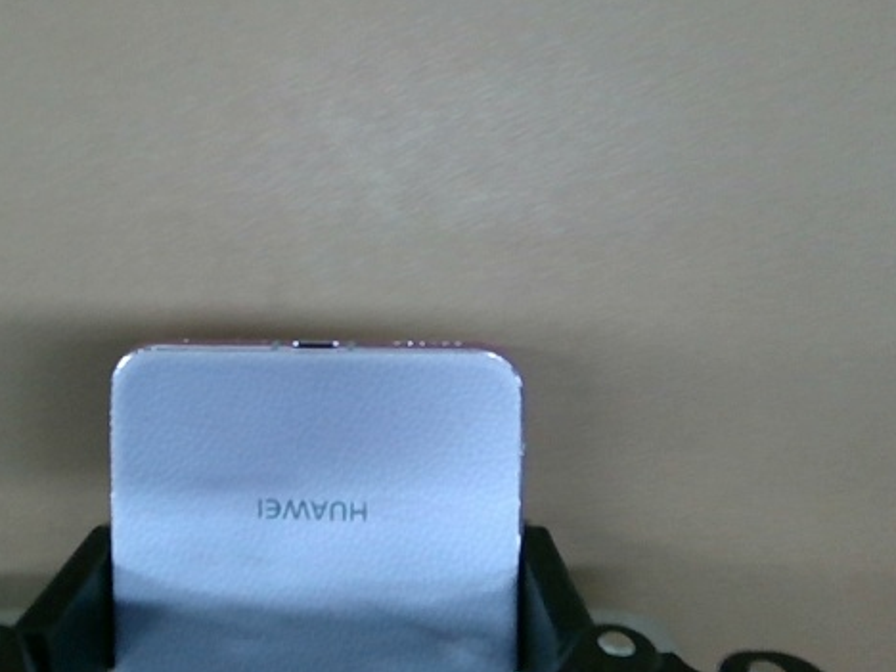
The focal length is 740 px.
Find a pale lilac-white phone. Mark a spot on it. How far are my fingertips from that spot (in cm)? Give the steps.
Where the fingertips would meet: pixel (319, 553), depth: about 16.4 cm
Pale lilac-white phone: pixel (318, 494), depth: about 13.0 cm
Ahead = object depth - fingertip depth = 13.0 - 16.4 = -3.4 cm
Right of the fingertips: about 0.2 cm
Down from the fingertips: about -2.3 cm
Distance = sqrt(ahead^2 + right^2 + down^2) = sqrt((-3.4)^2 + 0.2^2 + (-2.3)^2) = 4.1 cm
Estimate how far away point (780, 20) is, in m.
0.151
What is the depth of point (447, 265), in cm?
14.9
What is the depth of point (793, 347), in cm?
15.3
